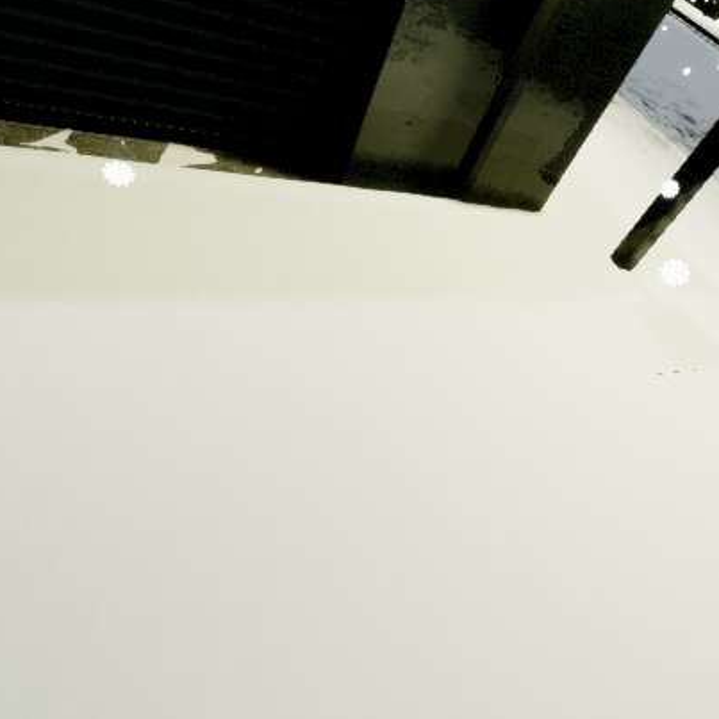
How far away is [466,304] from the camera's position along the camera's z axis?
3881 mm

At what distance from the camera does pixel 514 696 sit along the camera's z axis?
226 cm

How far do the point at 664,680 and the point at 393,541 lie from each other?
1.39 metres

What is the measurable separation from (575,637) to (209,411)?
194 cm

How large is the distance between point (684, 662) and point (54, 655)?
2.62 meters

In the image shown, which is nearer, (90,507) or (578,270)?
(90,507)

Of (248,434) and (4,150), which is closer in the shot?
(248,434)

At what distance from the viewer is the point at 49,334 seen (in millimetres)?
2722

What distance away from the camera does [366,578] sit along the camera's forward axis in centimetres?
241

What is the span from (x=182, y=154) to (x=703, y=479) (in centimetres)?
418

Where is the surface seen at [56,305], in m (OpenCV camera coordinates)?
(-1.39, -0.25, 2.82)

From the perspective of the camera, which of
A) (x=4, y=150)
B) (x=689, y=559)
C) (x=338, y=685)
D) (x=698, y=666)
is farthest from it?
(x=4, y=150)

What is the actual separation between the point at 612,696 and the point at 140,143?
14.1 feet

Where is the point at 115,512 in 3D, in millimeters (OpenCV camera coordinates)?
(-904, 574, 2279)

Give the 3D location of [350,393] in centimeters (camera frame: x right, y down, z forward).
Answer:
(-3, 18, 303)

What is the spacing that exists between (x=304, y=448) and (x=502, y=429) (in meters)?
1.18

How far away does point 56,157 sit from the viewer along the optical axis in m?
3.51

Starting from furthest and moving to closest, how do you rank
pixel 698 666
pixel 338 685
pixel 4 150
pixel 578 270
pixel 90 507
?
pixel 578 270 → pixel 4 150 → pixel 698 666 → pixel 90 507 → pixel 338 685

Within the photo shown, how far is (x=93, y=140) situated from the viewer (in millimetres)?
3978

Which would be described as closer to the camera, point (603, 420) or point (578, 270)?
point (603, 420)

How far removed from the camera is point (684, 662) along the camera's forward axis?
8.50ft

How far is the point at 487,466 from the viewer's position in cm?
299

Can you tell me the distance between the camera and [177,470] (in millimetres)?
2472
